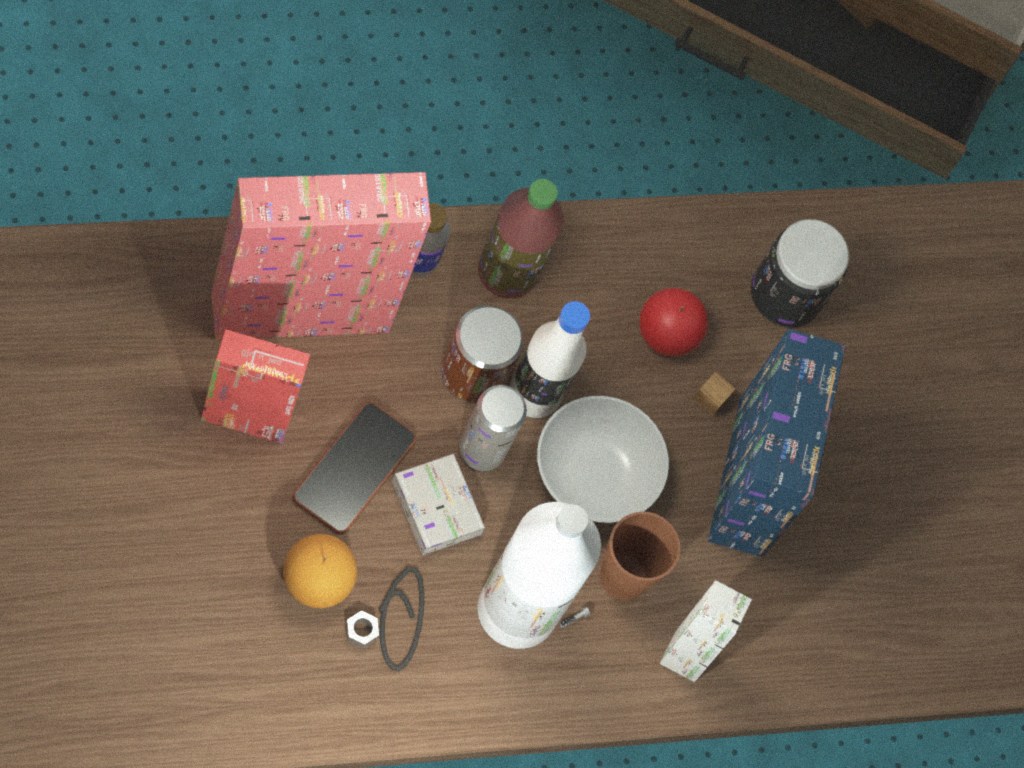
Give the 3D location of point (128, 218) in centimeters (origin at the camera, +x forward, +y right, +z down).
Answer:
(453.1, -54.3, -23.4)

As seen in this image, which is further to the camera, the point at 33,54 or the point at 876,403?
the point at 33,54

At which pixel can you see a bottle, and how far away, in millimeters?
(539, 574), 3215 millimeters

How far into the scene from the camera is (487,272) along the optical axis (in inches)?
139.67

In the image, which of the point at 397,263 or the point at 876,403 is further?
the point at 876,403

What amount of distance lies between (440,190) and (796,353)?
1.34 metres

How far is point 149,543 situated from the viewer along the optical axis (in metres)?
3.40

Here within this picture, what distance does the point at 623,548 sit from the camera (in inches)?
136.76

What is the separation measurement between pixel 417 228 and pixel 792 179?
1.57 m

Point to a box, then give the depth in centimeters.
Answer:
(777, 443), 333.5 centimeters

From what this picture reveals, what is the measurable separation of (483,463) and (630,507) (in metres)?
0.17

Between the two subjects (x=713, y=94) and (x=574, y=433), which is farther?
(x=713, y=94)

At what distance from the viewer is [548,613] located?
331.6 centimetres

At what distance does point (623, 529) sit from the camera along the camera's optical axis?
3419mm

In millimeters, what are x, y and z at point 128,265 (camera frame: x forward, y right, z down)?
(3511, -421, -130)

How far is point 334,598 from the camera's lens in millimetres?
3365

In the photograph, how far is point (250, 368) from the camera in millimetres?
3299

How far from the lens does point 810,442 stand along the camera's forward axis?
3.34 m

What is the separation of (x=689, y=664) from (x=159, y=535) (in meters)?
0.58
